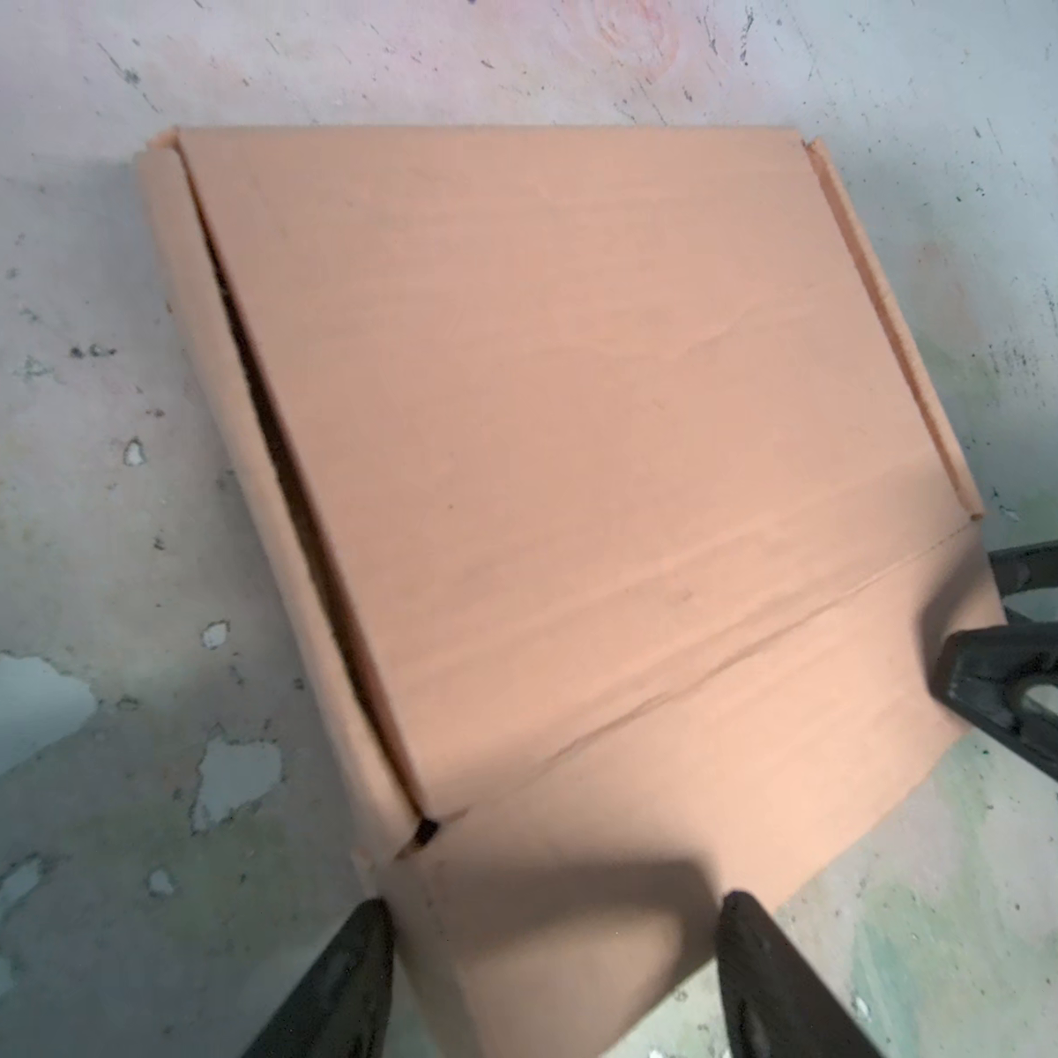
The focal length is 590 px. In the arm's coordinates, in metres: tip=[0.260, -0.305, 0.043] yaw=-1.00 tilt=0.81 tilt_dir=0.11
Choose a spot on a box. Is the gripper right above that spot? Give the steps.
Box: pixel (607, 487)
Going straight down, the gripper lands at: (547, 923)
Offset right in the picture ≈ 0.008 m
Offset up in the picture ≈ 0.066 m
Picture right, in the arm's axes = (cos(yaw), sin(yaw)) = (cos(-1.00), sin(-1.00)) = (0.540, -0.841)
Picture up, in the arm's axes = (-sin(yaw), cos(yaw)) = (0.841, 0.540)
Move = offset right × picture right + offset up × picture up = 0.008 × (0.540, -0.841) + 0.066 × (0.841, 0.540) = (0.060, 0.029) m
Target = tip + move = (0.260, -0.305) + (0.060, 0.029) = (0.320, -0.276) m
Distance to move = √(0.060² + 0.029²) = 0.067 m
Lined up (within 0.02 m)? 0.067 ≥ 0.02, so no
